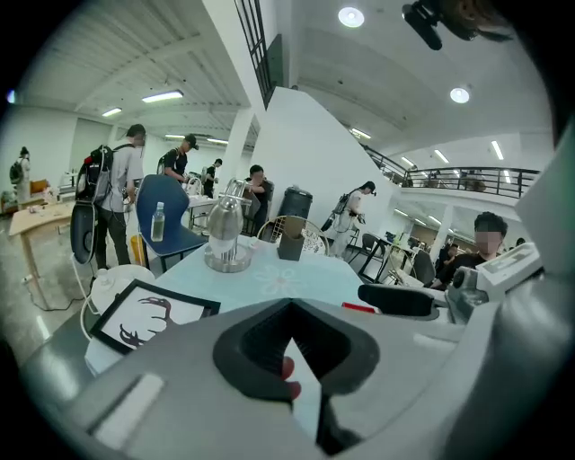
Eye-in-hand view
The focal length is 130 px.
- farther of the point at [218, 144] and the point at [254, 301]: The point at [218, 144]
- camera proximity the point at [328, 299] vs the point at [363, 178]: The point at [328, 299]
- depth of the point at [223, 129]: 3.49 meters
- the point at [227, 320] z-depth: 0.06 meters
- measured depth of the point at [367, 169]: 2.95 meters
